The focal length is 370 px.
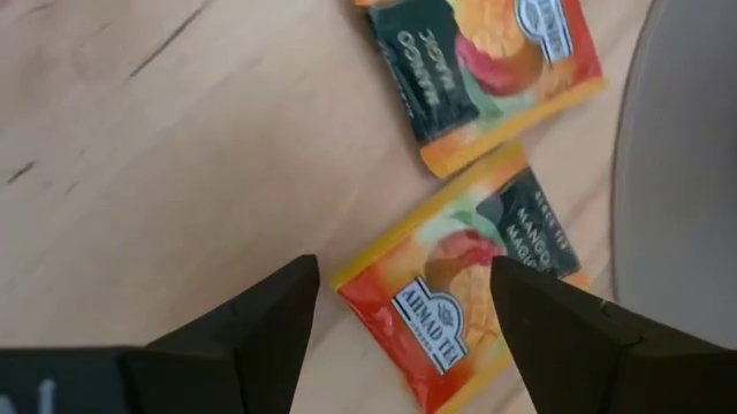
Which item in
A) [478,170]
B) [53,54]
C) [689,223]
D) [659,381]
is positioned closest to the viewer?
[659,381]

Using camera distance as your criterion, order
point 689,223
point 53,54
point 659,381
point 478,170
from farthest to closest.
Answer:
point 689,223, point 478,170, point 53,54, point 659,381

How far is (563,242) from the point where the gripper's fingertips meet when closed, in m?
0.05

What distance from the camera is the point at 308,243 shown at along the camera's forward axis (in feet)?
0.32

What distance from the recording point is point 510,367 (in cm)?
12.1

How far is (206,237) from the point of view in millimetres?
89

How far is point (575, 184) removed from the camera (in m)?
0.12

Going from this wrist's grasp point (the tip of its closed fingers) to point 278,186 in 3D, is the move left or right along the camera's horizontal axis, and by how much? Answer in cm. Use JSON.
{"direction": "left", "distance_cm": 3.3}

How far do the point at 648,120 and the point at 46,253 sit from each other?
0.18m

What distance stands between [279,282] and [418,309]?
41 mm

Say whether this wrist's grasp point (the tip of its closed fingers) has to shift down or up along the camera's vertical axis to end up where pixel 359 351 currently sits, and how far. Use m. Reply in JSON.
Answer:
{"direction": "down", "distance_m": 0.021}

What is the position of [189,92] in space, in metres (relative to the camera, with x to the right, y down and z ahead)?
(-0.042, -0.027, 0.085)

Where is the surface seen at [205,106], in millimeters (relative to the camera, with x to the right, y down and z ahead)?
(-39, -24, 86)

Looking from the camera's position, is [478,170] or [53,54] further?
[478,170]

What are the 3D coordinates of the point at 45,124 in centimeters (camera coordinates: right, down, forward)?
(-6.9, -1.8, 7.8)

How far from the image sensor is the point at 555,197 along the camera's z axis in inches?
4.67

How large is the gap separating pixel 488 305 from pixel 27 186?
118 mm

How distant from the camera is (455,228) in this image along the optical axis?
0.11 m

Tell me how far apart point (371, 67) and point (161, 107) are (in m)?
0.05

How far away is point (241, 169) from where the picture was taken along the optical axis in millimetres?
90

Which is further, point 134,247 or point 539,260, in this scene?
point 539,260

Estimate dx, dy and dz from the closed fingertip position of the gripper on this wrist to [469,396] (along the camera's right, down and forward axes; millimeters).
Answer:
(20, 38, 3)

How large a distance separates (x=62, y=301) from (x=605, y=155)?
0.16 meters

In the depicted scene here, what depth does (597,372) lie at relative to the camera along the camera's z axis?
64mm

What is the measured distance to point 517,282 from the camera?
0.294ft

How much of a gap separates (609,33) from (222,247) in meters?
0.13

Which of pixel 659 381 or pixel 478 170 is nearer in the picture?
pixel 659 381
